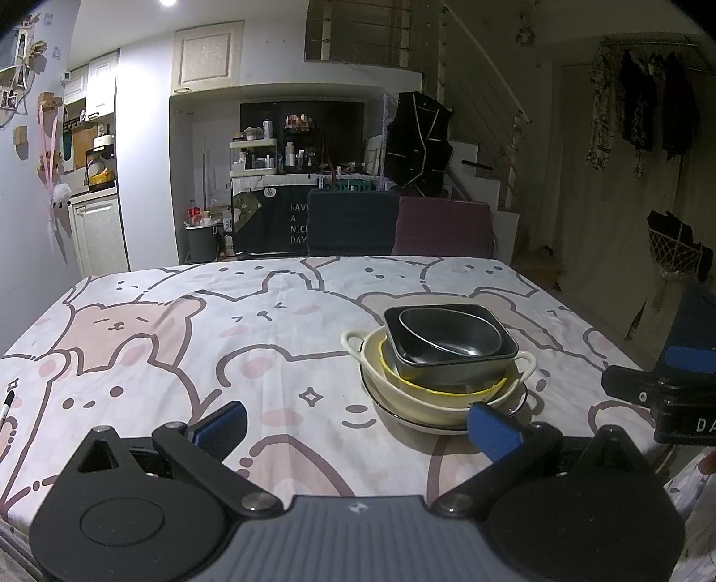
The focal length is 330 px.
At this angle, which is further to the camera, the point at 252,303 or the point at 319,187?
the point at 319,187

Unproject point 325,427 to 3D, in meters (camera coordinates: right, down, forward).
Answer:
(-0.035, 0.109, 0.350)

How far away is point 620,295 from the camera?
208.1 cm

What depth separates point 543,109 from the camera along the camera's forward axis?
2.233 metres

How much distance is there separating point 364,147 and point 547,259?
2024 millimetres

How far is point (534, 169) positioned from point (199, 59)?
113.89 inches

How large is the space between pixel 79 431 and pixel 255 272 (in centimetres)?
52.7

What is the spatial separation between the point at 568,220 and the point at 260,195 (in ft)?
8.959

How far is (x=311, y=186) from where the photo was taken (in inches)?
84.22

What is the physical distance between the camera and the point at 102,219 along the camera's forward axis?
1.855 m

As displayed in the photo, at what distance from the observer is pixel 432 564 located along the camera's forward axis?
0.140 feet

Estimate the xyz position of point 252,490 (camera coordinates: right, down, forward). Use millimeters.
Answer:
(-23, 35, 63)

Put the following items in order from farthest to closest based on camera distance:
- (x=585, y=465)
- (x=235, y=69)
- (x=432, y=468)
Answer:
(x=235, y=69)
(x=432, y=468)
(x=585, y=465)

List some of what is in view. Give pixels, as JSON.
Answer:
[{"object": "pen", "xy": [7, 405]}]

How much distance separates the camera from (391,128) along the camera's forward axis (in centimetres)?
192.2

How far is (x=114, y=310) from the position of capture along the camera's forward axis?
559mm

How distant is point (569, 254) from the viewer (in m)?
2.665

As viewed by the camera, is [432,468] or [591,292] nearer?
[432,468]
